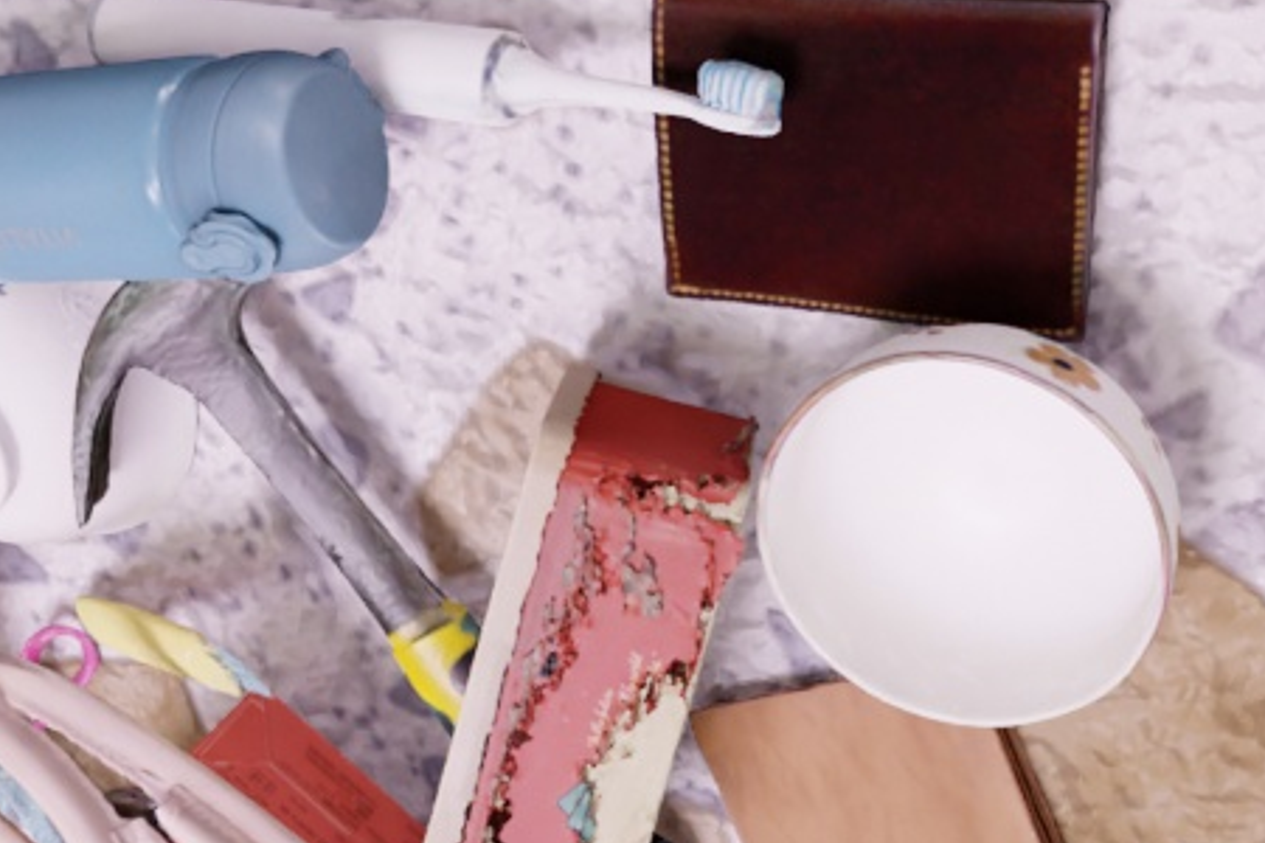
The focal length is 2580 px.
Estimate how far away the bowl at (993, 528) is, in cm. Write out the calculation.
Endpoints: (755, 525), (1177, 525)
Physical span ≈ 11.6 cm
Span in the image = 1177 − 755 = 422 px
Distance from the camera = focal length × physical span / span in the image = 2580 × 11.6 / 422 = 70.9 cm
